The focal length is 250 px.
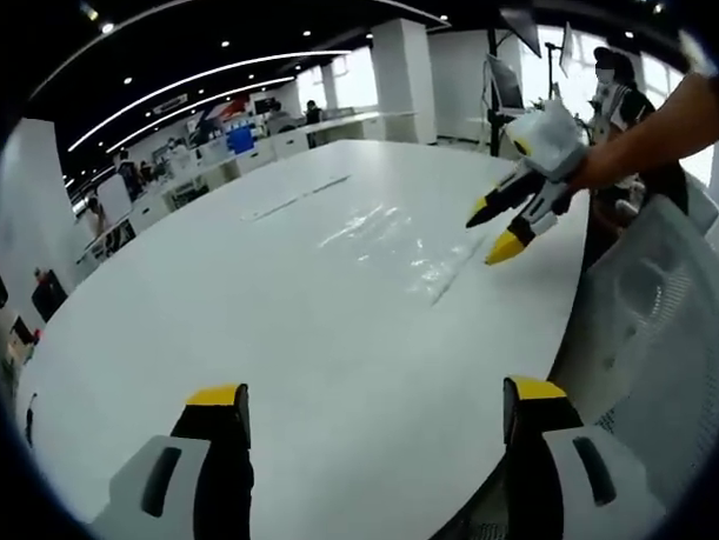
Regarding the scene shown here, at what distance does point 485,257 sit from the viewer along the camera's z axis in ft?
1.002

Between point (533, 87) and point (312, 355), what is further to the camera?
point (533, 87)

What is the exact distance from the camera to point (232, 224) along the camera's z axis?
544 mm

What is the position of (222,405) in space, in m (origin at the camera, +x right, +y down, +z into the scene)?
(-0.055, 0.053, 0.077)

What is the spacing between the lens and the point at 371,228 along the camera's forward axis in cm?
40.7

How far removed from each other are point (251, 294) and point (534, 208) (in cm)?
37.3

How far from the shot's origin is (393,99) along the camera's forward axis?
388.1 cm

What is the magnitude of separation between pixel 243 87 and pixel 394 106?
13.365 feet

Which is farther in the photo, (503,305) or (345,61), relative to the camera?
(345,61)

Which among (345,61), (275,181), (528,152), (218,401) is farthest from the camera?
(345,61)

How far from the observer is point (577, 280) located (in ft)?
0.773

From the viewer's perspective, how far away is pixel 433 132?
3936 millimetres

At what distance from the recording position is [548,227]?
219 mm

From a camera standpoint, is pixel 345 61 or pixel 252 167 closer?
pixel 252 167

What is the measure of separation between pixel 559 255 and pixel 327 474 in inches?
15.24

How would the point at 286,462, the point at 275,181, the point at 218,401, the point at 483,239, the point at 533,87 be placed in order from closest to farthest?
the point at 218,401 < the point at 286,462 < the point at 483,239 < the point at 275,181 < the point at 533,87

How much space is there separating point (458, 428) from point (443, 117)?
5.063 meters

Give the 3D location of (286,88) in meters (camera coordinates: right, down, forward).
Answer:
(-2.099, -5.004, 5.373)

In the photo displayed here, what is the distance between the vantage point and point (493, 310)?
0.235 metres

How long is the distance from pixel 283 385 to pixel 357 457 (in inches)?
3.81

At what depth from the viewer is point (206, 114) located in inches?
172.10

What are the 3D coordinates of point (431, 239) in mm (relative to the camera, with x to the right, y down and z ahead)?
(105, -45, 356)

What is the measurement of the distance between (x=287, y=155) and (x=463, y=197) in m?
2.352
